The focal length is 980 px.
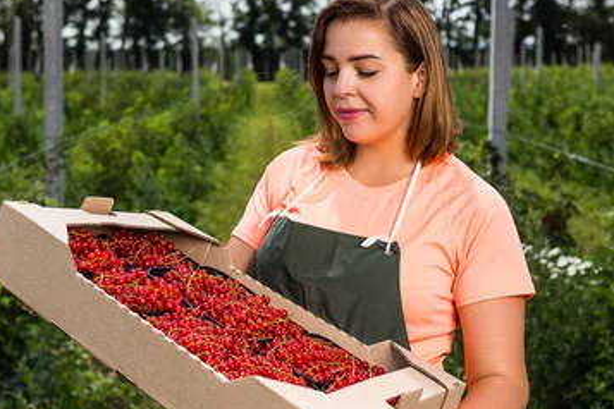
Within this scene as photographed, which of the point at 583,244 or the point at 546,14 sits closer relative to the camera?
the point at 583,244

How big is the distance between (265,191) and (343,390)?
0.71 metres

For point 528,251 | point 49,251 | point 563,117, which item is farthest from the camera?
point 563,117

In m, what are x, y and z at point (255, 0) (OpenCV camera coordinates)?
(-2.97, -11.72, 56.06)

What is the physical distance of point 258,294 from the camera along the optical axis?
1976mm

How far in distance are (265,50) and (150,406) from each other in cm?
4456

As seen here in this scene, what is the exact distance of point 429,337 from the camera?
6.27 ft

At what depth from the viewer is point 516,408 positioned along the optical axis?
5.97 feet

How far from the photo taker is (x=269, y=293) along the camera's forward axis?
195 cm

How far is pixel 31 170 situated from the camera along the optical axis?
22.4 feet

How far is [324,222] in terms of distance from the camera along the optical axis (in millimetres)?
1981

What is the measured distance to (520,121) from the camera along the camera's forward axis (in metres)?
15.5

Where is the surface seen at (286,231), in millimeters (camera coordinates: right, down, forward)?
(-41, 53, 1971)

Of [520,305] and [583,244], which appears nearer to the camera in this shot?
[520,305]

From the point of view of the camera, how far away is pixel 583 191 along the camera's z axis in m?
10.9

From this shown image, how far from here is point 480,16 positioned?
5216cm

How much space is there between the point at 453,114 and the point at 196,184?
354 inches

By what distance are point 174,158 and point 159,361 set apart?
30.0ft

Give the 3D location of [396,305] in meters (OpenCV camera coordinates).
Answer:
(0.17, 0.19, 1.88)

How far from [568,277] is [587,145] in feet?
25.3

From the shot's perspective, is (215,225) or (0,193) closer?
(0,193)

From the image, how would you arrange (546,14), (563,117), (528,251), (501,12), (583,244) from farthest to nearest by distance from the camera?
(546,14) → (563,117) → (583,244) → (501,12) → (528,251)

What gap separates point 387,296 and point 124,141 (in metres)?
7.96
